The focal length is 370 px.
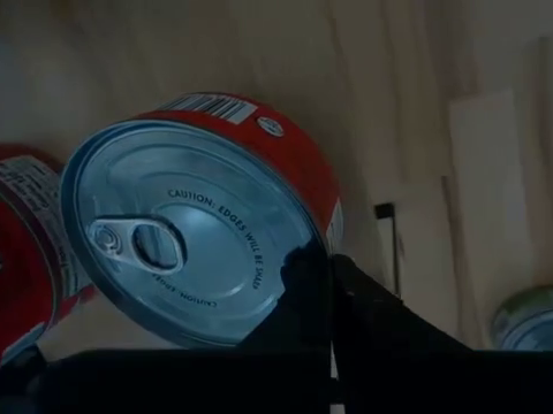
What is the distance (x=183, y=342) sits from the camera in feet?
0.422

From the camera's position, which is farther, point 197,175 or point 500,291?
point 500,291

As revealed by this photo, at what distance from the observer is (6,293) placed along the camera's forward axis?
0.126 m

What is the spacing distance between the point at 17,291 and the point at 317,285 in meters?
0.107

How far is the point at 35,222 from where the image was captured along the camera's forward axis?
13.9 cm

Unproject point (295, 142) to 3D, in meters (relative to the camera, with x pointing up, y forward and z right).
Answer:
(0.018, 0.103, 0.005)

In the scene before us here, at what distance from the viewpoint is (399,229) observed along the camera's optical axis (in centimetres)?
28.4

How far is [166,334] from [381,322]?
8.8cm

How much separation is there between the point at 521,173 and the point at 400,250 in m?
0.101

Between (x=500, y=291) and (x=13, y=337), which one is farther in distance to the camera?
(x=500, y=291)

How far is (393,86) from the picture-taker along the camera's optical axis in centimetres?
25.1

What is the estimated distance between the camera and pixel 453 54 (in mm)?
234

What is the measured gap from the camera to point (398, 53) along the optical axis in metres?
0.243

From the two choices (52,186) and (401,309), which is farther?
(52,186)

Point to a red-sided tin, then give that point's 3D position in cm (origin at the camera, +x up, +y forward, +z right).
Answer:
[202, 219], at (-0.3, 10.4, -2.0)

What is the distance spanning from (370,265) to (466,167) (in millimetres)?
148

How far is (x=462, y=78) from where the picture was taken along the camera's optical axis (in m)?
0.237

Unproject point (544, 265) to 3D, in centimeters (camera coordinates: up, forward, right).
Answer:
(-4.3, 26.2, 19.9)
